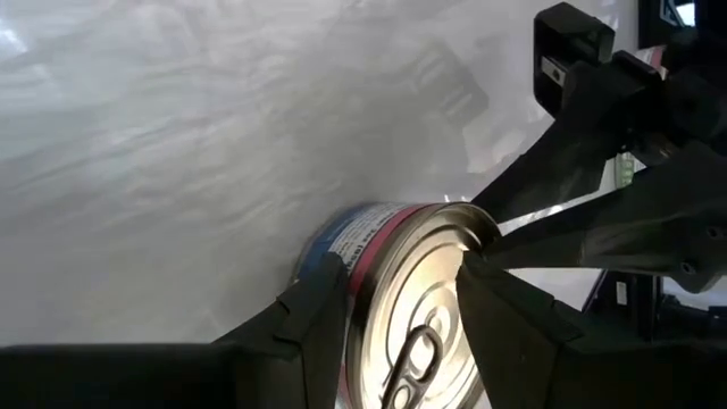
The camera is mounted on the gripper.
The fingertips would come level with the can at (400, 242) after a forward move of 5 mm.
